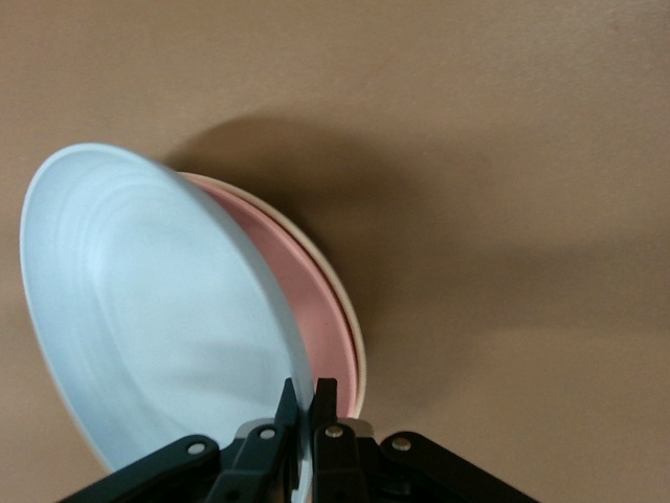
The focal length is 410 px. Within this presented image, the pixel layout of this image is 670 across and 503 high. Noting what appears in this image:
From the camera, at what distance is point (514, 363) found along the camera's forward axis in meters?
0.20

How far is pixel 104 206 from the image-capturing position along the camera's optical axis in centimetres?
19.0

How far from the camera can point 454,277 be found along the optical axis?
0.652 feet

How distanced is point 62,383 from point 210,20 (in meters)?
0.21

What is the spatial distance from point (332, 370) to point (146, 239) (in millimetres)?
109

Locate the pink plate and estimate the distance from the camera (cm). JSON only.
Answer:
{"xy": [304, 304], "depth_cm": 19.6}

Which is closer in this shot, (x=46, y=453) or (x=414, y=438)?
(x=414, y=438)

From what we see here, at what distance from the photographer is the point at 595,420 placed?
7.95 inches

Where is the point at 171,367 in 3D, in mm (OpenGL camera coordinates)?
(-88, -60, -213)

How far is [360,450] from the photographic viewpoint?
112 millimetres

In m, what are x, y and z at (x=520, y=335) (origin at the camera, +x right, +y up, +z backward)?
(0.090, -0.041, -0.199)

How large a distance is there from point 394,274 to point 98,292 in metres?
0.16

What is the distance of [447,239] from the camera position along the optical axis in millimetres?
193

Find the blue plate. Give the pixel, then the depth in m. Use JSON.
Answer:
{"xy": [146, 314], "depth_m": 0.209}

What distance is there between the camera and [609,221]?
16.9 centimetres

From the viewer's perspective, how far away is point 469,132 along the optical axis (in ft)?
0.57

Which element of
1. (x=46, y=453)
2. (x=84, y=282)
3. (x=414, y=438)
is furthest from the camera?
(x=46, y=453)

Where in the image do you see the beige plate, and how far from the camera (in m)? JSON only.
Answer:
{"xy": [352, 326], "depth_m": 0.197}

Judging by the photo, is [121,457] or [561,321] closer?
[561,321]

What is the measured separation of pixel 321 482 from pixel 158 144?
19.8 cm
